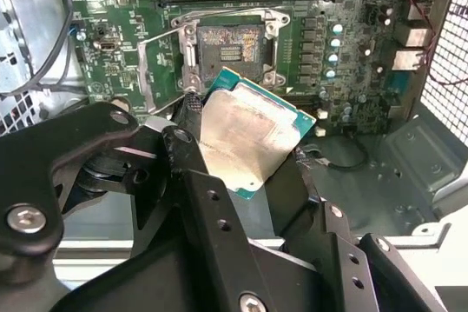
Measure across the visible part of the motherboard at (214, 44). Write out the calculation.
Actual size ≈ 30.4 cm
Edge pixels: (75, 44), (429, 44)
Apparent size = 429 - 75 = 354 px
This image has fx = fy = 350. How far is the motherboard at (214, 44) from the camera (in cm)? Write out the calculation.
Depth = focal length * actual size / apparent size = 350 * 30.4 / 354 = 30.1 cm
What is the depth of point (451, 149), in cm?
25.4
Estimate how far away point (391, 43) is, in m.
0.298
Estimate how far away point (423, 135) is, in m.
0.278
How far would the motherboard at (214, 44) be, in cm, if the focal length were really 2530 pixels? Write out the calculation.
Depth = focal length * actual size / apparent size = 2530 * 30.4 / 354 = 217.3 cm
